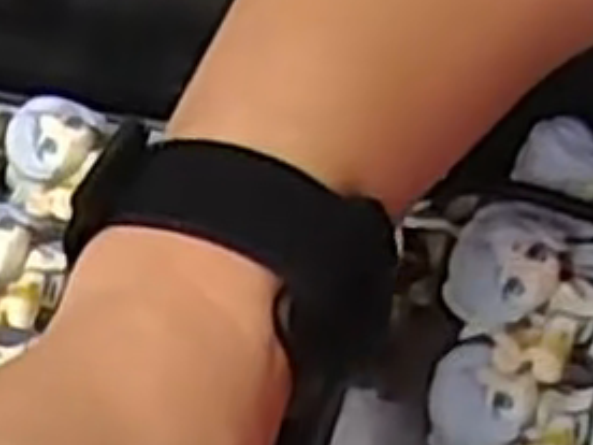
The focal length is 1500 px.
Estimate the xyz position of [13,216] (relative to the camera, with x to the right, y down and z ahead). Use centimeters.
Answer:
(-7.5, -0.2, 39.5)

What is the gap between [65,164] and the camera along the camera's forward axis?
0.407m

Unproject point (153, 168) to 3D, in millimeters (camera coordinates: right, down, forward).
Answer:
(-27, -10, 284)

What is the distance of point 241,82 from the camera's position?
29.1 cm

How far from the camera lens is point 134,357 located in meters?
0.254

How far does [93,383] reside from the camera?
0.815ft

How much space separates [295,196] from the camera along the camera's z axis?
0.917 ft

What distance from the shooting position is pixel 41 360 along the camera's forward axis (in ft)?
0.831

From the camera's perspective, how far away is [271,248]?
275 millimetres

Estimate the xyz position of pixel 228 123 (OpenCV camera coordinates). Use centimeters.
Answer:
(-1.3, -1.9, 28.8)

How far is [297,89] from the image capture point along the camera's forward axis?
28.7cm

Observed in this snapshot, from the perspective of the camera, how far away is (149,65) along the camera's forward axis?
446 mm
